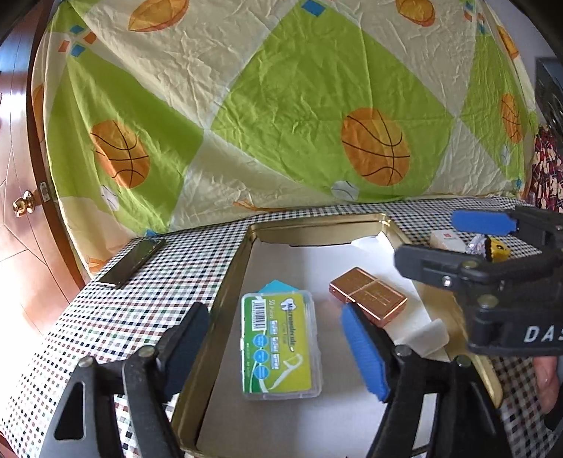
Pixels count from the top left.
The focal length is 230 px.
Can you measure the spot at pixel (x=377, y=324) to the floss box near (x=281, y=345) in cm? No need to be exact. 9cm.
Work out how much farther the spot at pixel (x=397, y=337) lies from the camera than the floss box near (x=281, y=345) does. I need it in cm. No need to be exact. 3cm.
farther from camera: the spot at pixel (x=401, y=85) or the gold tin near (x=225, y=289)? The spot at pixel (x=401, y=85).
